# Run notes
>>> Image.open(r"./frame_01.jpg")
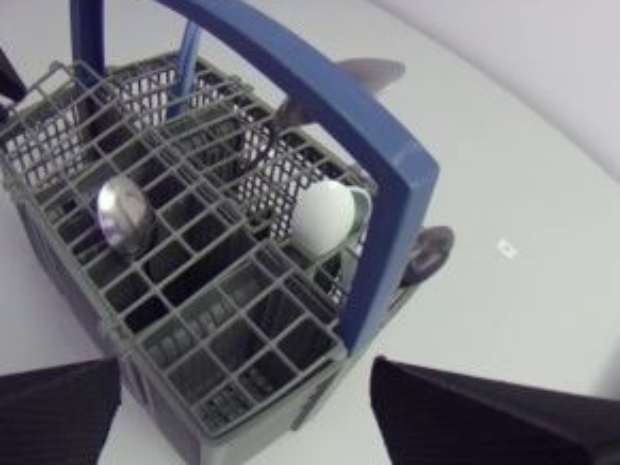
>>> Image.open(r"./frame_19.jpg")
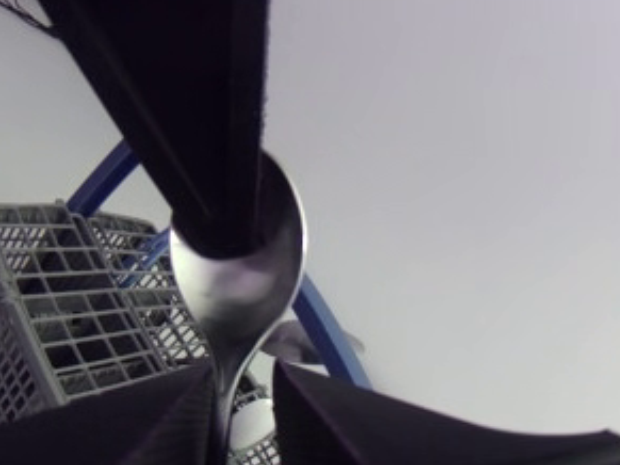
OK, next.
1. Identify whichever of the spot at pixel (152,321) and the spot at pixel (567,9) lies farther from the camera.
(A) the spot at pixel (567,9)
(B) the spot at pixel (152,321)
(A) the spot at pixel (567,9)
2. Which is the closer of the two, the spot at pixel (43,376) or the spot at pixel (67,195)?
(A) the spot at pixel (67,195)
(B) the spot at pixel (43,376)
(B) the spot at pixel (43,376)
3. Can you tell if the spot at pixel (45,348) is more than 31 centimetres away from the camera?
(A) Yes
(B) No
(B) No
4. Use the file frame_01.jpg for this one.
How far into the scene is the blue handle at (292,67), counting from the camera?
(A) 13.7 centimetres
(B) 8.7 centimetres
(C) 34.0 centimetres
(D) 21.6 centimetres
(A) 13.7 centimetres
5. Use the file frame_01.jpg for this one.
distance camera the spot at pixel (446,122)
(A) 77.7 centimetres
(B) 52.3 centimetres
(B) 52.3 centimetres
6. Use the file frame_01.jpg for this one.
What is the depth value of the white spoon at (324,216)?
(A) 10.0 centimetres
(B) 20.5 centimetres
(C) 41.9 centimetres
(B) 20.5 centimetres
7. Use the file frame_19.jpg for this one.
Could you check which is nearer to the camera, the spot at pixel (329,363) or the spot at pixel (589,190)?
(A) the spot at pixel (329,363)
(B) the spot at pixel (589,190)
(A) the spot at pixel (329,363)
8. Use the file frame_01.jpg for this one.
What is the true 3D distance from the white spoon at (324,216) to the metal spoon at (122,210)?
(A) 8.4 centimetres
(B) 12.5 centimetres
(A) 8.4 centimetres
